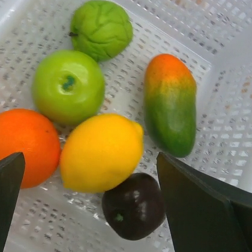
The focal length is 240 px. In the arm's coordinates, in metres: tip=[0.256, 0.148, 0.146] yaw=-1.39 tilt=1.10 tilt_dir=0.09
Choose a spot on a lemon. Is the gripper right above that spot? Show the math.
Lemon: at (101, 153)
Spot straight below the gripper: (80, 163)
Gap right in the image ≈ 0.016 m
Gap up in the image ≈ 0.007 m
Image right, in the arm's axes = (cos(yaw), sin(yaw)) = (cos(-1.39), sin(-1.39)) = (0.180, -0.984)
Image up, in the arm's axes = (-sin(yaw), cos(yaw)) = (0.984, 0.180)
Move = gap right × image right + gap up × image up = 0.016 × (0.180, -0.984) + 0.007 × (0.984, 0.180) = (0.010, -0.014) m
Goal = tip + move = (0.256, 0.148) + (0.010, -0.014) = (0.266, 0.134) m
Length of the move = √(0.010² + (-0.014)²) = 0.017 m
Lined up (within 0.02 m)? 0.017 < 0.02, so yes
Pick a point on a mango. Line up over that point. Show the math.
Mango: at (169, 104)
Spot straight below the gripper: (80, 163)
Gap right in the image ≈ 0.095 m
Gap up in the image ≈ 0.064 m
Image right, in the arm's axes = (cos(yaw), sin(yaw)) = (cos(-1.39), sin(-1.39)) = (0.180, -0.984)
Image up, in the arm's axes = (-sin(yaw), cos(yaw)) = (0.984, 0.180)
Move = gap right × image right + gap up × image up = 0.095 × (0.180, -0.984) + 0.064 × (0.984, 0.180) = (0.080, -0.082) m
Goal = tip + move = (0.256, 0.148) + (0.080, -0.082) = (0.336, 0.066) m
Length of the move = √(0.080² + (-0.082)²) = 0.115 m
Lined up before moving (within 0.02 m)? 0.115 ≥ 0.02, so no
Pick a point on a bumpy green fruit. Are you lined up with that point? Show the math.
Bumpy green fruit: at (101, 29)
Spot straight below the gripper: (80, 163)
Gap right in the image ≈ 0.022 m
Gap up in the image ≈ 0.140 m
Image right, in the arm's axes = (cos(yaw), sin(yaw)) = (cos(-1.39), sin(-1.39)) = (0.180, -0.984)
Image up, in the arm's axes = (-sin(yaw), cos(yaw)) = (0.984, 0.180)
Move = gap right × image right + gap up × image up = 0.022 × (0.180, -0.984) + 0.140 × (0.984, 0.180) = (0.142, 0.004) m
Goal = tip + move = (0.256, 0.148) + (0.142, 0.004) = (0.398, 0.152) m
Length of the move = √(0.142² + 0.004²) = 0.142 m
Lined up (within 0.02 m)? 0.142 ≥ 0.02, so no
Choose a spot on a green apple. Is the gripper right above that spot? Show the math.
Green apple: at (68, 86)
Spot straight below the gripper: (80, 163)
Gap right in the image ≈ -0.012 m
Gap up in the image ≈ 0.068 m
Image right, in the arm's axes = (cos(yaw), sin(yaw)) = (cos(-1.39), sin(-1.39)) = (0.180, -0.984)
Image up, in the arm's axes = (-sin(yaw), cos(yaw)) = (0.984, 0.180)
Move = gap right × image right + gap up × image up = -0.012 × (0.180, -0.984) + 0.068 × (0.984, 0.180) = (0.065, 0.024) m
Goal = tip + move = (0.256, 0.148) + (0.065, 0.024) = (0.321, 0.172) m
Length of the move = √(0.065² + 0.024²) = 0.069 m
Lined up (within 0.02 m)? 0.069 ≥ 0.02, so no
